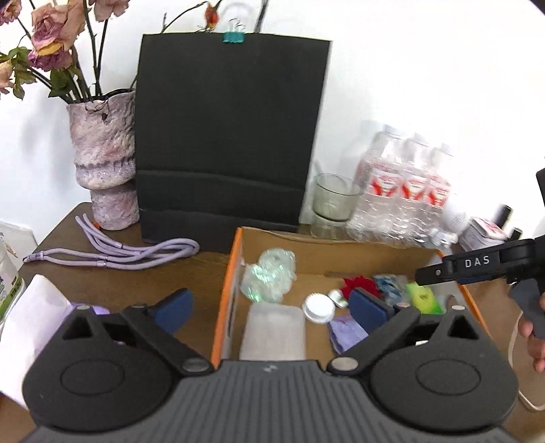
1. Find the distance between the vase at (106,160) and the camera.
The vase at (106,160) sits about 12.6 inches away.
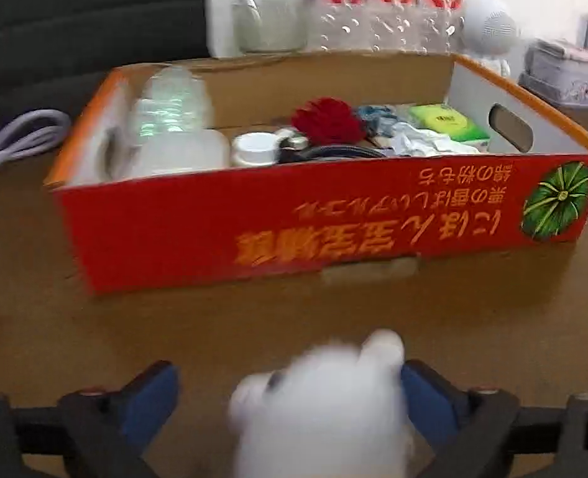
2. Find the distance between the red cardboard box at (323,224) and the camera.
The red cardboard box at (323,224) sits about 9.2 inches away.
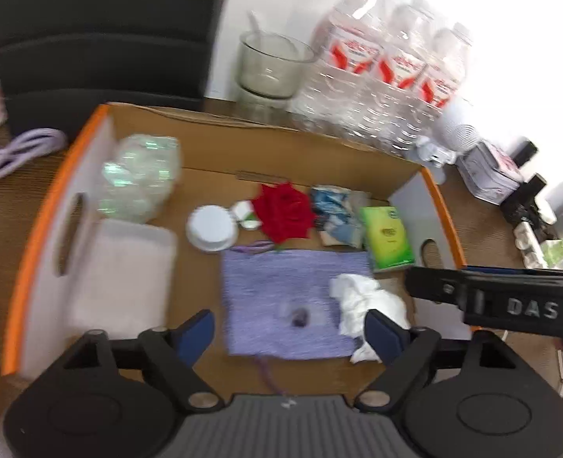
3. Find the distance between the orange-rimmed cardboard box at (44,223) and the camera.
The orange-rimmed cardboard box at (44,223) sits about 5.5 inches away.
